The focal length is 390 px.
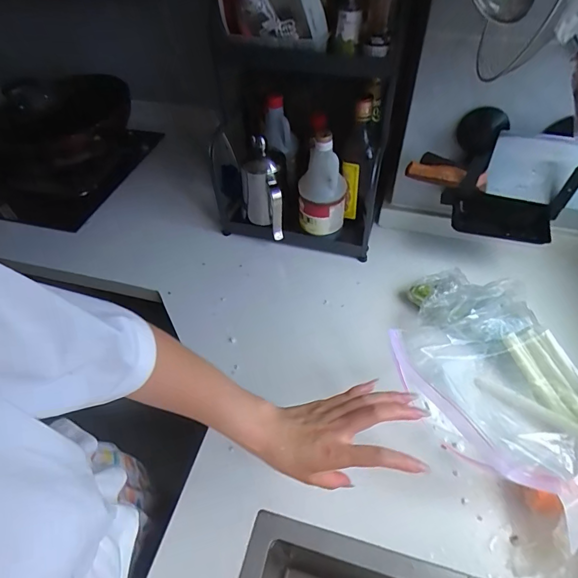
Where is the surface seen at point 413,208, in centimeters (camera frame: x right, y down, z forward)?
(25.2, -16.3, 79.2)

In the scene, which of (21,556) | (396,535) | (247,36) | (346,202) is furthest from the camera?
(346,202)

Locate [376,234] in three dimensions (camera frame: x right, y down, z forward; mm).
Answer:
(182, -114, 815)

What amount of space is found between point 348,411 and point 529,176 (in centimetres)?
48.4

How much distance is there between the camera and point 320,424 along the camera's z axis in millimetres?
388

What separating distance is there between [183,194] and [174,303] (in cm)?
30.0

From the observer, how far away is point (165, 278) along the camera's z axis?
75.8 centimetres

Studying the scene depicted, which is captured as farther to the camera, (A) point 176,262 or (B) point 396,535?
(A) point 176,262

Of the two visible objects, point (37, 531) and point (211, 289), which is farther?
point (211, 289)

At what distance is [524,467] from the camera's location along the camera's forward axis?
1.385 feet

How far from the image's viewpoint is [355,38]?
23.00 inches

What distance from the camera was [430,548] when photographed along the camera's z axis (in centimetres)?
46.8

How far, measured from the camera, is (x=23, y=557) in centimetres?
24.6

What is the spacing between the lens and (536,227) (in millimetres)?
646

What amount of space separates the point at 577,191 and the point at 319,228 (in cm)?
41.5

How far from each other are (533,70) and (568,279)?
39.9cm

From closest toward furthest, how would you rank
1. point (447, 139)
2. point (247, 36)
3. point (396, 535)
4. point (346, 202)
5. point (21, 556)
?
point (21, 556)
point (396, 535)
point (247, 36)
point (447, 139)
point (346, 202)

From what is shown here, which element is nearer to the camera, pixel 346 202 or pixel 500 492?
pixel 500 492

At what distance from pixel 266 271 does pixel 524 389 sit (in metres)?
0.461

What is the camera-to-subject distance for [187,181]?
89.0cm

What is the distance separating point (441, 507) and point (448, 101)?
0.599 m

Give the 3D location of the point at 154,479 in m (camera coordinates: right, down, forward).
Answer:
(-0.218, 0.307, 0.632)

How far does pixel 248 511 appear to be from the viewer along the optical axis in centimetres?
50.1
